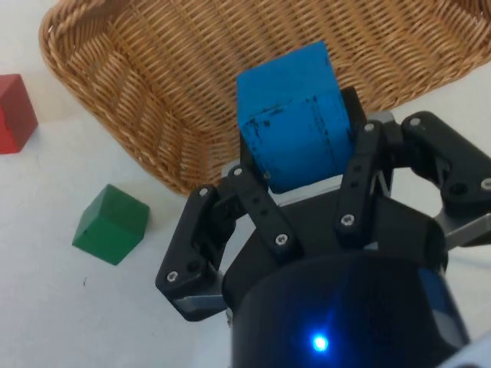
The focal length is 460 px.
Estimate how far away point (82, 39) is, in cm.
33.8
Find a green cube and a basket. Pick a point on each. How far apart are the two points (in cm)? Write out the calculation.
Green cube: pixel (112, 225), depth ≈ 43.9 cm
Basket: pixel (185, 76), depth ≈ 38.7 cm
Difference across the image ≈ 14.7 cm
Depth difference = 43.9 - 38.7 = 5.2 cm
Distance = √(difference across the image² + depth difference²) = √(14.7² + 5.2²) = 15.6 cm
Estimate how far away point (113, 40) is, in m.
0.37
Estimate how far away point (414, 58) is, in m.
0.36
